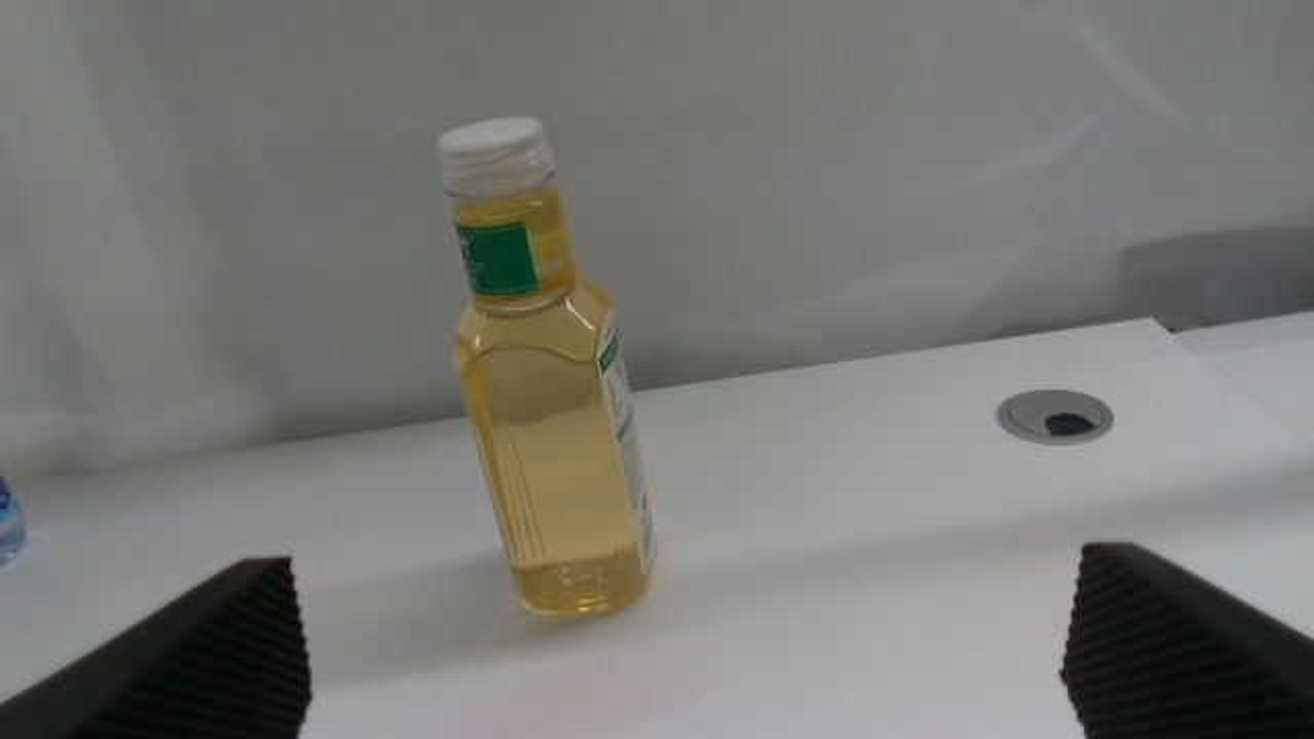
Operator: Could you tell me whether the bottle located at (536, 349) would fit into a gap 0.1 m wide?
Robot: yes
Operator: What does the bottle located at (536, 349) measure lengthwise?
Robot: I'd guess 0.203 m.
